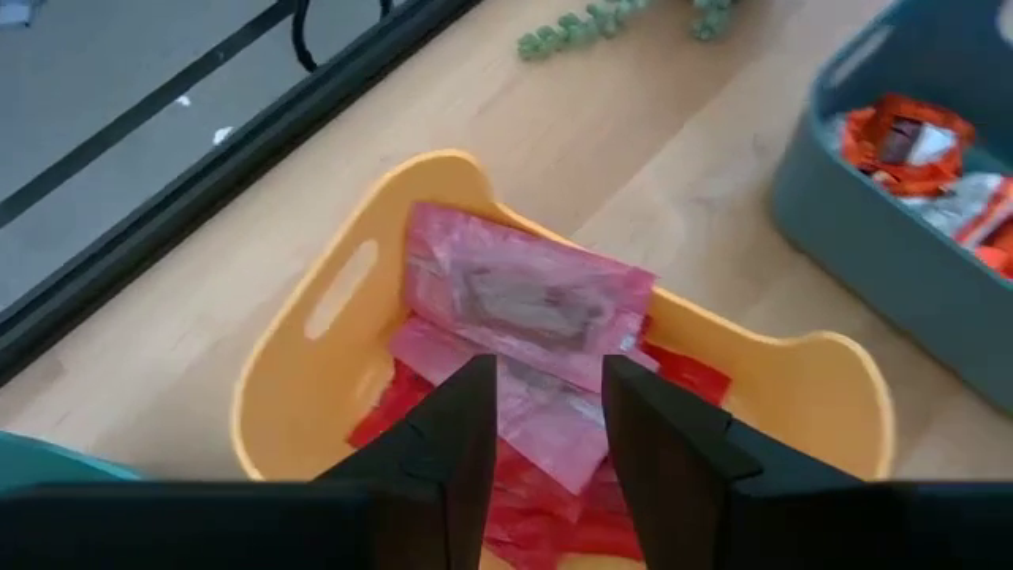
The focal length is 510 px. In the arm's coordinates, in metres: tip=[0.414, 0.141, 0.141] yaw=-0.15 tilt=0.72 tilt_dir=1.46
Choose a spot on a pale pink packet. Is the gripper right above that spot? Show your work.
Pale pink packet: at (523, 301)
Spot straight below the gripper: (545, 433)
Offset right in the image ≈ -0.009 m
Offset up in the image ≈ 0.054 m
Image right, in the arm's axes = (cos(yaw), sin(yaw)) = (cos(-0.15), sin(-0.15)) = (0.989, -0.149)
Image up, in the arm's axes = (-sin(yaw), cos(yaw)) = (0.149, 0.989)
Move = offset right · image right + offset up · image up = -0.009 · (0.989, -0.149) + 0.054 · (0.149, 0.989) = (-0.001, 0.055) m
Goal = tip + move = (0.414, 0.141) + (-0.001, 0.055) = (0.413, 0.196) m
Length of the move = √((-0.001)² + 0.055²) = 0.055 m
Lined up (within 0.02 m)? 0.055 ≥ 0.02, so no
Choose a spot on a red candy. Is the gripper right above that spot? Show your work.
Red candy: at (523, 507)
Spot straight below the gripper: (545, 433)
Offset right in the image ≈ -0.010 m
Offset up in the image ≈ -0.030 m
Image right, in the arm's axes = (cos(yaw), sin(yaw)) = (cos(-0.15), sin(-0.15)) = (0.989, -0.149)
Image up, in the arm's axes = (-sin(yaw), cos(yaw)) = (0.149, 0.989)
Move = offset right · image right + offset up · image up = -0.010 · (0.989, -0.149) + (-0.030) · (0.149, 0.989) = (-0.014, -0.028) m
Goal = tip + move = (0.414, 0.141) + (-0.014, -0.028) = (0.400, 0.113) m
Length of the move = √((-0.014)² + (-0.028)²) = 0.031 m
Lined up (within 0.02 m)? 0.031 ≥ 0.02, so no
